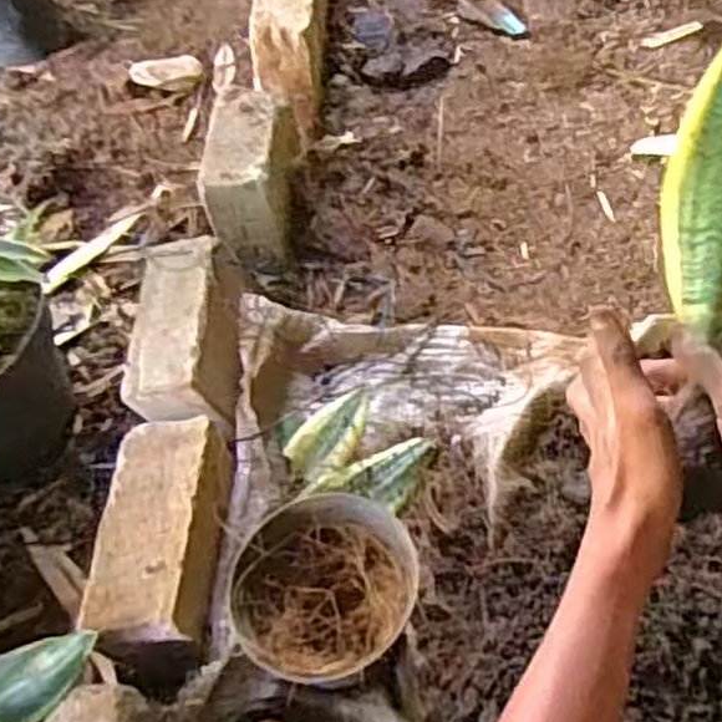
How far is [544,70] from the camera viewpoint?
4.068ft

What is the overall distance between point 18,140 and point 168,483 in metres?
0.699

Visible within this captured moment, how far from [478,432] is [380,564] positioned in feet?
0.693

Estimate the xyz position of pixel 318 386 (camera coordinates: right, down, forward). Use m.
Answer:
(-0.041, 0.024, 0.958)

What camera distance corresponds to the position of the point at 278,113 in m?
1.054

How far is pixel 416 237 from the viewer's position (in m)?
1.082

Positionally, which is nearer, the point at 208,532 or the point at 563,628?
the point at 563,628

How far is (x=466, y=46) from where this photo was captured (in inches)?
50.56

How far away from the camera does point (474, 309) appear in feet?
3.307

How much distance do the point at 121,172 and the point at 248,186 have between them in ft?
1.077

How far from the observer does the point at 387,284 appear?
3.427 feet

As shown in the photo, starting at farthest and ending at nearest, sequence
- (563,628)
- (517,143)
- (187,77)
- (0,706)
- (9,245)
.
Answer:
1. (187,77)
2. (517,143)
3. (9,245)
4. (0,706)
5. (563,628)

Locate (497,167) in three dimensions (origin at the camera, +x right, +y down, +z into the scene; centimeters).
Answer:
(18.0, -25.5, 113.9)

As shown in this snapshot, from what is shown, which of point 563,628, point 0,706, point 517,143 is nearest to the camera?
point 563,628

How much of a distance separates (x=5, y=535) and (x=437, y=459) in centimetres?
42.1

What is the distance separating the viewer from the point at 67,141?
126.4 centimetres

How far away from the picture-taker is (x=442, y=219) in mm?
1091

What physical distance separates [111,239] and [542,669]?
34.94 inches

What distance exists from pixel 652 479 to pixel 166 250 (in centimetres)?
62.2

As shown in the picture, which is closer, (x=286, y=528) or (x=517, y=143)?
(x=286, y=528)

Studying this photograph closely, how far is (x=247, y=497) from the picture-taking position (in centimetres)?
84.4

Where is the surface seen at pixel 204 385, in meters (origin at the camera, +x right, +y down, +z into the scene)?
(-0.141, 0.019, 0.859)

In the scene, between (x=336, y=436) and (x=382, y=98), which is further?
(x=382, y=98)
